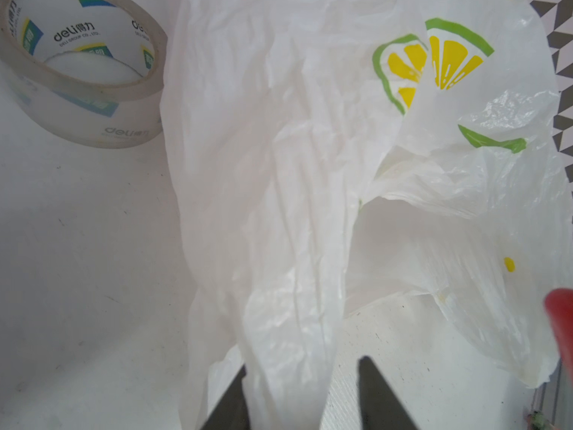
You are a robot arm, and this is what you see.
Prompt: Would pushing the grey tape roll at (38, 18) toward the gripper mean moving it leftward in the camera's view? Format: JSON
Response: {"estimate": "no"}

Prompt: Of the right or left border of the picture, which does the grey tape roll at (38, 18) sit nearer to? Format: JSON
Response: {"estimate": "left"}

